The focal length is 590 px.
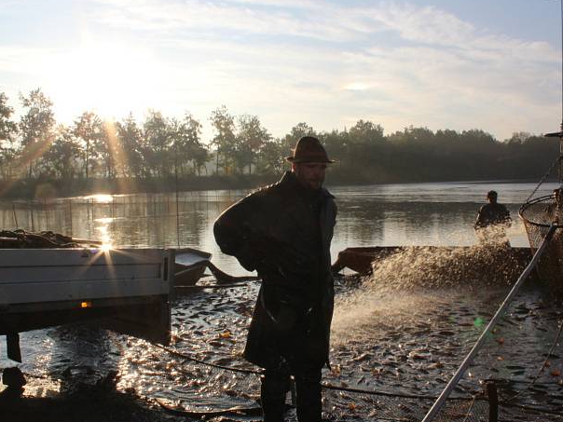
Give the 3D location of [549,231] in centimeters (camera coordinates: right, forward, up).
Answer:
(283, 615, -22)

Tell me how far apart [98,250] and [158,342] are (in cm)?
143

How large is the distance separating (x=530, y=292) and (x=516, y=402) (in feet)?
25.1

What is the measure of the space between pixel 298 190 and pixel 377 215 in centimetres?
3666

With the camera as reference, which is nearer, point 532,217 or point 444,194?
point 532,217

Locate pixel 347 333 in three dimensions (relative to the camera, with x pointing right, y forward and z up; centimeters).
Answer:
(104, 928, -194)

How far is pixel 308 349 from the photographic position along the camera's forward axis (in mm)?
4609

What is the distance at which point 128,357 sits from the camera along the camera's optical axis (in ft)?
25.7

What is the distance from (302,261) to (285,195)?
0.54 meters

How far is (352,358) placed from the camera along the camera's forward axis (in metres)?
7.87

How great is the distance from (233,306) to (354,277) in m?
5.45

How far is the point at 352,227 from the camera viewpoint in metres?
32.0

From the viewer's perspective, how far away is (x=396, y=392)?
643 cm

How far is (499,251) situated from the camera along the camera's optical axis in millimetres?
14623

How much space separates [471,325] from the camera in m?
9.92

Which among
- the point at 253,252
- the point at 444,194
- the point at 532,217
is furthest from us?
the point at 444,194

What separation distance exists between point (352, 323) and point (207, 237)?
17.9m

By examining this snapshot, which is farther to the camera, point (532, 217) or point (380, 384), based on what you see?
point (532, 217)

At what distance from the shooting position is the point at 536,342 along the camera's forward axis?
8.76m

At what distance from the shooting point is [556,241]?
7.94 metres

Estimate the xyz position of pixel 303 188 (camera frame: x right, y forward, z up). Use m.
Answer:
(0.18, 4.71, 0.18)

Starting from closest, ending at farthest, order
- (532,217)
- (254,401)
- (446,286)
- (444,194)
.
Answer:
1. (254,401)
2. (532,217)
3. (446,286)
4. (444,194)
